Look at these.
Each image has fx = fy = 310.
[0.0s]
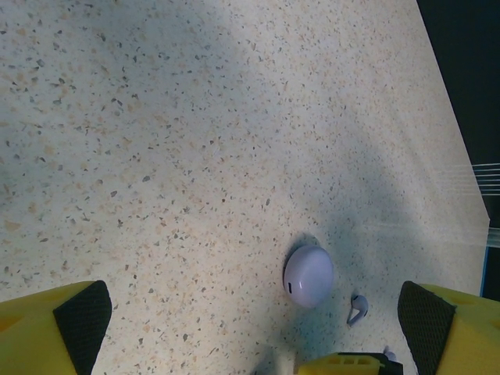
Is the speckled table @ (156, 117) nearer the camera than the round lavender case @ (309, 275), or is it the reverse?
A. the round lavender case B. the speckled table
B. the speckled table
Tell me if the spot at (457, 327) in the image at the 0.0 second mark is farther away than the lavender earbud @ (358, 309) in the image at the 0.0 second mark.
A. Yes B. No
B. No
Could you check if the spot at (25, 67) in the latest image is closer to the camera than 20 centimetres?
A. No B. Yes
B. Yes
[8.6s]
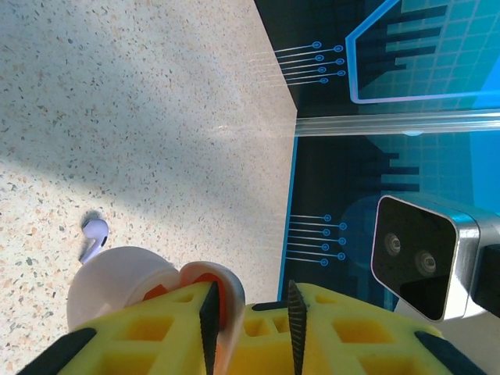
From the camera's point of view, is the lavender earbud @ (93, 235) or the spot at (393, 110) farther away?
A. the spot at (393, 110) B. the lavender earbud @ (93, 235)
A. the spot at (393, 110)
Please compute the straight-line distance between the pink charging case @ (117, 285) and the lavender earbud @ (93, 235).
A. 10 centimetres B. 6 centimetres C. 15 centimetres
C. 15 centimetres
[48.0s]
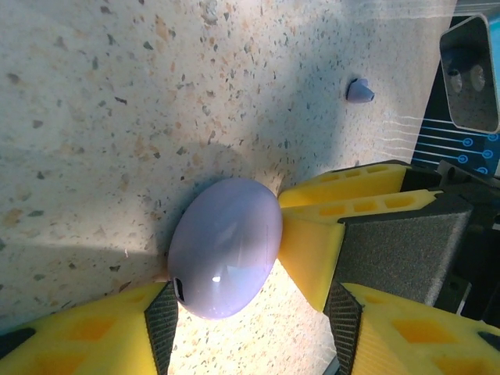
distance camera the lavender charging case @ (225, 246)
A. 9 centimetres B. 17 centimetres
A. 9 centimetres
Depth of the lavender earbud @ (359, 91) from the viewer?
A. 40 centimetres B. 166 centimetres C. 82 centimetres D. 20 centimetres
D. 20 centimetres
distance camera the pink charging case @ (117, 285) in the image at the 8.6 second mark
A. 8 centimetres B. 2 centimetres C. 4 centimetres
A. 8 centimetres
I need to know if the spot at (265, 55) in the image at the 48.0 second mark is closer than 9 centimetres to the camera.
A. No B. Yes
A. No
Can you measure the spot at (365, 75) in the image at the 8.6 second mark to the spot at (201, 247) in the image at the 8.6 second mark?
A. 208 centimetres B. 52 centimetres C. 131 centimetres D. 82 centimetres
B. 52 centimetres
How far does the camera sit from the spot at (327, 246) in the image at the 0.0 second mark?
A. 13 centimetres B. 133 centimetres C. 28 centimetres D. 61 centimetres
C. 28 centimetres
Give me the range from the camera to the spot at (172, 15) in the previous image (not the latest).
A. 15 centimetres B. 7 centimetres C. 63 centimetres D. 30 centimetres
D. 30 centimetres
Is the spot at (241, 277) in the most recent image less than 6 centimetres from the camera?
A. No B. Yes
A. No
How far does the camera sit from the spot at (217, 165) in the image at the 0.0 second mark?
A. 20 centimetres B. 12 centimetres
A. 20 centimetres
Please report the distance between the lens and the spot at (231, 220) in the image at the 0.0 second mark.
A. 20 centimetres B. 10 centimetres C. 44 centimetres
A. 20 centimetres
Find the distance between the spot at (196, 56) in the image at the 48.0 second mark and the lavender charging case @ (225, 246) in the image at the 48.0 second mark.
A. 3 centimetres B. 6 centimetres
B. 6 centimetres
